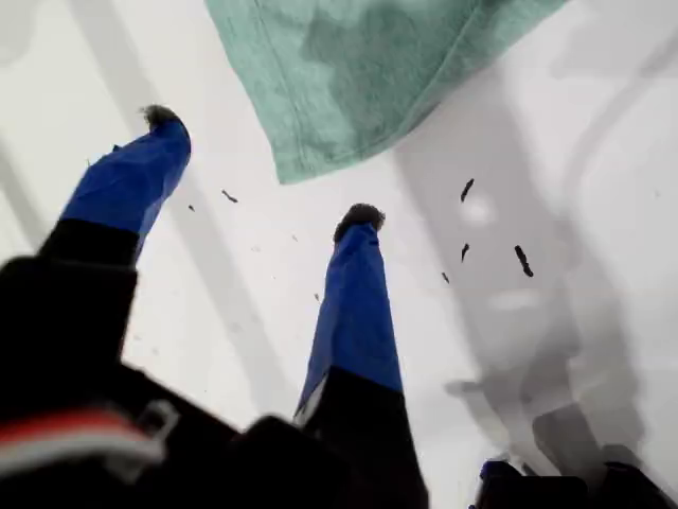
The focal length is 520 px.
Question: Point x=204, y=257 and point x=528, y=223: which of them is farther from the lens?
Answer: point x=204, y=257

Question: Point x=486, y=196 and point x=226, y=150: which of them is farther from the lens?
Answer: point x=226, y=150

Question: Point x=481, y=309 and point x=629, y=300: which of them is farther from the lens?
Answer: point x=481, y=309

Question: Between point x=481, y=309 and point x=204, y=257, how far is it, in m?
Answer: 0.148

